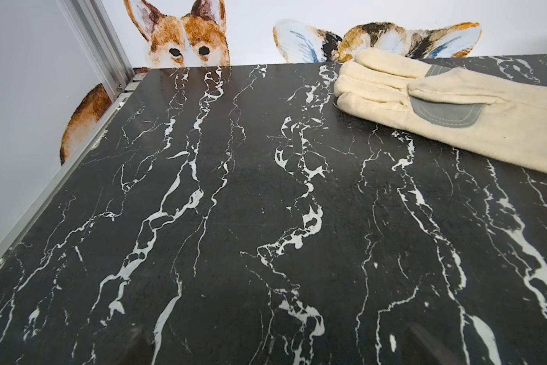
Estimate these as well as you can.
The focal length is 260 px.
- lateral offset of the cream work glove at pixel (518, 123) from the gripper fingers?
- 23.2 centimeters to the right
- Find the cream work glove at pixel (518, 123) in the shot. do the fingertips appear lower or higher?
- lower
